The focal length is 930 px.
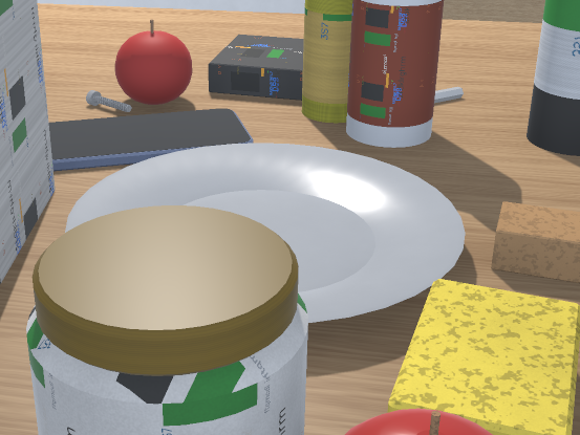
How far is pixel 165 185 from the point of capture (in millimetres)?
563

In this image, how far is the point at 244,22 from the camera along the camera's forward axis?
0.950 metres

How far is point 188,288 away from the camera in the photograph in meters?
0.265

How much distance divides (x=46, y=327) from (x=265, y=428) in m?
0.069

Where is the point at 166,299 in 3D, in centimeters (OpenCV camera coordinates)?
(-3.5, 2.3, 25.9)

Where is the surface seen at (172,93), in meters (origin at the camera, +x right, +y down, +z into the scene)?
(-0.090, -0.095, 0.705)

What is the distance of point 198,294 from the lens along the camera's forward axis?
0.262 m

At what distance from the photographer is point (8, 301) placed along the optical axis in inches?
18.07

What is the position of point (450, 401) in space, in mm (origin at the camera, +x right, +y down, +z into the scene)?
(58, 67, 346)

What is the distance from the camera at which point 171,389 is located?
25.1 centimetres

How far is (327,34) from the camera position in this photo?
66.4 centimetres

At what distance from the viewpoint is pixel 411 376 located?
1.177 feet

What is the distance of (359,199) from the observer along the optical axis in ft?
1.830
